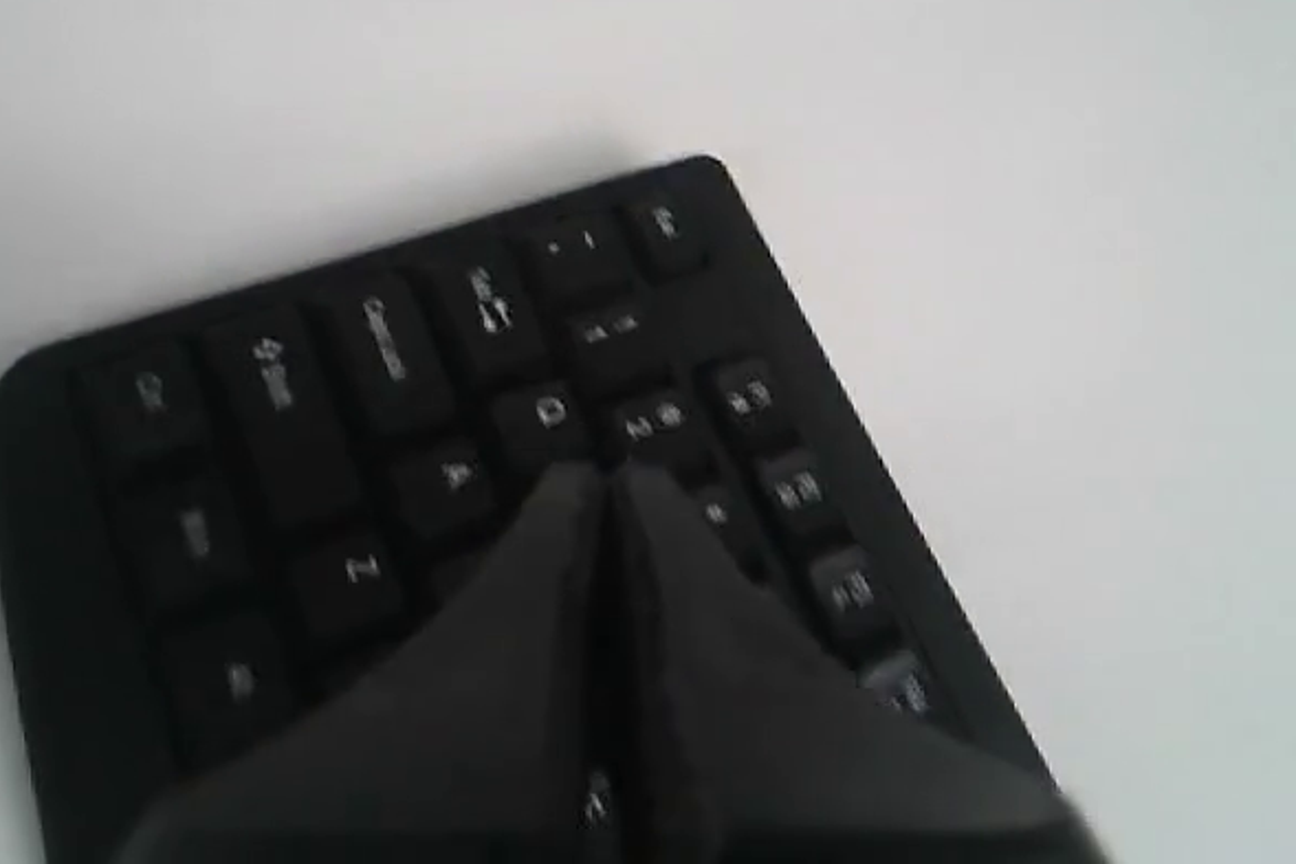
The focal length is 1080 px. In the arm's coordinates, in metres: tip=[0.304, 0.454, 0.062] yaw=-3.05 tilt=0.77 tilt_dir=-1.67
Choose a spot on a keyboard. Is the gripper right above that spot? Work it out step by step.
Keyboard: at (247, 484)
Spot straight below the gripper: (506, 654)
Offset right in the image ~ -0.045 m
Offset up in the image ~ 0.022 m
Image right, in the arm's axes = (cos(yaw), sin(yaw)) = (cos(-3.05), sin(-3.05)) = (-0.996, -0.091)
Image up, in the arm's axes = (-sin(yaw), cos(yaw)) = (0.091, -0.996)
Move = offset right * image right + offset up * image up = -0.045 * (-0.996, -0.091) + 0.022 * (0.091, -0.996) = (0.047, -0.018) m
Goal = tip + move = (0.304, 0.454) + (0.047, -0.018) = (0.351, 0.436) m
Distance to move = sqrt(0.047**2 + (-0.018)**2) = 0.050 m
Lined up (within 0.02 m)? 0.050 >= 0.02, so no
